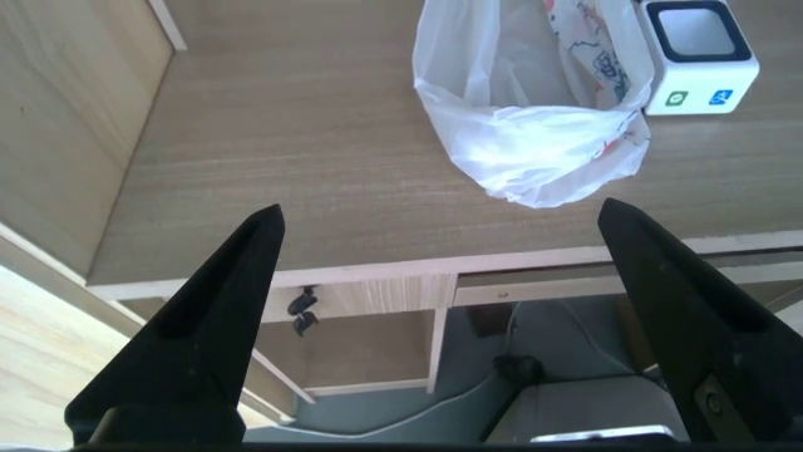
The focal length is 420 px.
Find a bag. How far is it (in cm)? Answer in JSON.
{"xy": [533, 94], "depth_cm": 45.2}
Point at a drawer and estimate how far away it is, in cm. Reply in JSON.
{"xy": [768, 274], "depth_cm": 46.8}
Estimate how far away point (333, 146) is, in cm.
42.3
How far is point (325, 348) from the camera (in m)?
0.903
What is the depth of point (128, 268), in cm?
35.2
